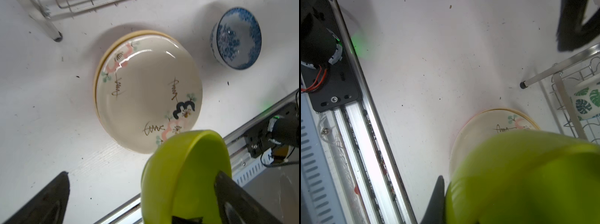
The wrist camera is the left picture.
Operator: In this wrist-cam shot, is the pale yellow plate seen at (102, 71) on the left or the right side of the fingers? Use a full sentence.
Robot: Relative to my fingers, the pale yellow plate seen at (102, 71) is on my left.
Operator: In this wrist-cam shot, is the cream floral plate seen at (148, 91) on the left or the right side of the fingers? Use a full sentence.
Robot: Relative to my fingers, the cream floral plate seen at (148, 91) is on my right.
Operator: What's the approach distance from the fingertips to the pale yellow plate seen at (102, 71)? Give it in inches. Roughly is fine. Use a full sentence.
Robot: Depth-wise, along the approach, the pale yellow plate seen at (102, 71) lies in front of the fingers by 7 inches.
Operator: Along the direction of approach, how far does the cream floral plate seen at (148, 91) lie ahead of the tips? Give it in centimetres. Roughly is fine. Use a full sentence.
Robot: The approach-axis offset between the TCP and the cream floral plate seen at (148, 91) is 19 centimetres.
